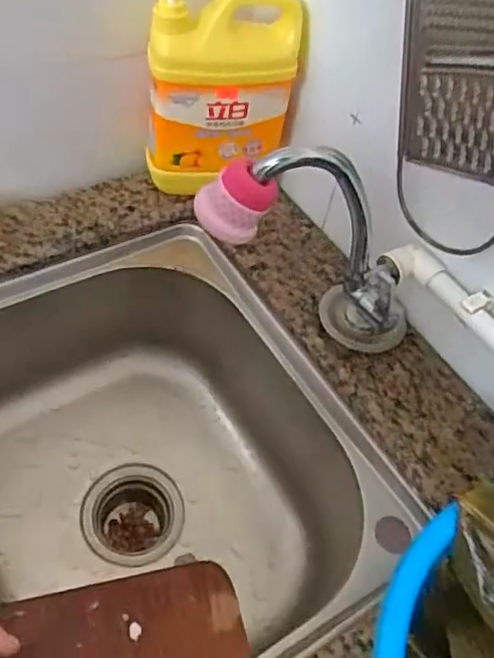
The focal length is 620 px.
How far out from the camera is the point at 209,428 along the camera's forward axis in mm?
736

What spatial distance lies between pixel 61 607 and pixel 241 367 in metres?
0.398

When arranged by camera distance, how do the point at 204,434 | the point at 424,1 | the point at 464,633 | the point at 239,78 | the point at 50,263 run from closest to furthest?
the point at 464,633 → the point at 424,1 → the point at 239,78 → the point at 50,263 → the point at 204,434

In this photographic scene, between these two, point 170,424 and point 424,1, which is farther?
point 170,424

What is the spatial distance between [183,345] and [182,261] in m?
0.115

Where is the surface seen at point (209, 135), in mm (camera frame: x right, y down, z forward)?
(-39, -199, 621)

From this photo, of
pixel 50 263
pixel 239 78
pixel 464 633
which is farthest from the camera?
pixel 50 263

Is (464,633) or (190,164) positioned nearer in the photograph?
(464,633)

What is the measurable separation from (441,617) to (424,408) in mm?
202

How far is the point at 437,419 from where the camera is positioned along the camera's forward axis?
1.851ft

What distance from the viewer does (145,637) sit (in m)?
0.406

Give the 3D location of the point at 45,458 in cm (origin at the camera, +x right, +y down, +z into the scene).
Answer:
(-22.5, 14.4, 69.3)

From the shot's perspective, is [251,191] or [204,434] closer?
[251,191]

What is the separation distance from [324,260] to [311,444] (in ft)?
0.835

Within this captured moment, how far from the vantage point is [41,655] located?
0.390 meters

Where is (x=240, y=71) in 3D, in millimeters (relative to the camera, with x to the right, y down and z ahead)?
(-6, -239, 560)

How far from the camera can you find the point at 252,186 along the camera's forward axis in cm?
42.3

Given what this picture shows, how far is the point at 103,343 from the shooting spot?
28.07 inches

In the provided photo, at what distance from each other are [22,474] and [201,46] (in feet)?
1.575

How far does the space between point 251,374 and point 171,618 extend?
383mm

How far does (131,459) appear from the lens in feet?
2.349

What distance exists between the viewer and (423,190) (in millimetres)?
748

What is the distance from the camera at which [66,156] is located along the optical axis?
652 mm
